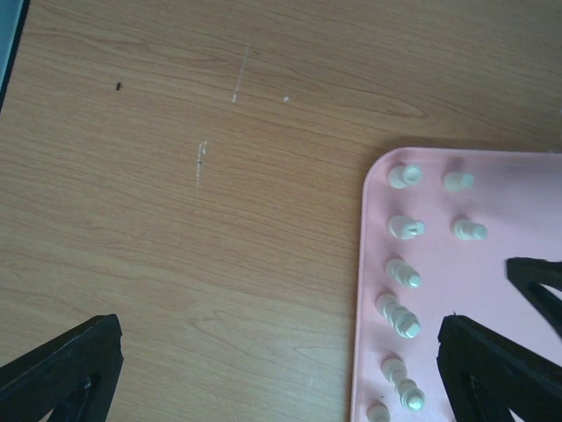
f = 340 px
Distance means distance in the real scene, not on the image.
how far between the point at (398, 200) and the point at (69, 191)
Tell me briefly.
~25.8cm
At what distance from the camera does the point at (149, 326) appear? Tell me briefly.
Approximately 27.2cm.
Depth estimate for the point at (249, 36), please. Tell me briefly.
The point at (249, 36) sits about 26.5cm away.
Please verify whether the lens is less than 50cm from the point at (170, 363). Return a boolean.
true
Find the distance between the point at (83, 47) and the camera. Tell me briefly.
That's 26.8cm.
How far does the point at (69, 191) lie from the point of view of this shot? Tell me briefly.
About 27.1cm.
